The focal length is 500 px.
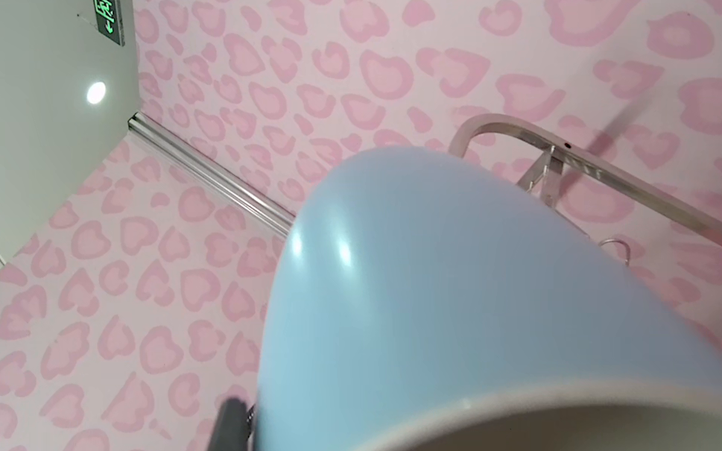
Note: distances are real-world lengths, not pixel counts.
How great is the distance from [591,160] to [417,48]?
21.6cm

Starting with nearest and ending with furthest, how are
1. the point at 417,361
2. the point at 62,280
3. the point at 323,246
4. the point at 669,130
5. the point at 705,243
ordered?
the point at 417,361 → the point at 323,246 → the point at 669,130 → the point at 705,243 → the point at 62,280

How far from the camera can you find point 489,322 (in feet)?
0.24

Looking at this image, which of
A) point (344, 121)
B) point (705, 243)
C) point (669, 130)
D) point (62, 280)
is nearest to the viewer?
point (669, 130)

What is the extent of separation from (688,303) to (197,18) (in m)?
0.71

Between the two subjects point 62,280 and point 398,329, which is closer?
point 398,329

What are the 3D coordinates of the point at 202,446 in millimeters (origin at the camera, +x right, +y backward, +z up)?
(-248, -786, -312)

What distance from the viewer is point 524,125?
45.6 cm

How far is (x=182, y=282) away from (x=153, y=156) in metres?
0.25

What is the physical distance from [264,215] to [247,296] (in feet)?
0.47

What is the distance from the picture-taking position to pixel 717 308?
65.8 centimetres

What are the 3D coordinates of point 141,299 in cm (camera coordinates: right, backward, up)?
(-38.3, -83.9, -12.0)

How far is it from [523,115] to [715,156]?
16.2 cm

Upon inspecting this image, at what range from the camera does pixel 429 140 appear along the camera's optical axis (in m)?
0.67

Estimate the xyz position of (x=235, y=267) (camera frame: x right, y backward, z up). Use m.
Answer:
(-0.232, -0.909, -0.071)

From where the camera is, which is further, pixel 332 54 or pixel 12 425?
pixel 12 425

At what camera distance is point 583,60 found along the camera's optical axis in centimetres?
50.4

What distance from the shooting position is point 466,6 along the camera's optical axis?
511mm

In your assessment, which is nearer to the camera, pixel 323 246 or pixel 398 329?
pixel 398 329

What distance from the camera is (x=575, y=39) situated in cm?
49.2

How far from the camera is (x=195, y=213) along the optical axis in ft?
3.03

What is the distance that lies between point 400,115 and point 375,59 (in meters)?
0.08

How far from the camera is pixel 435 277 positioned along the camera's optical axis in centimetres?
8.0
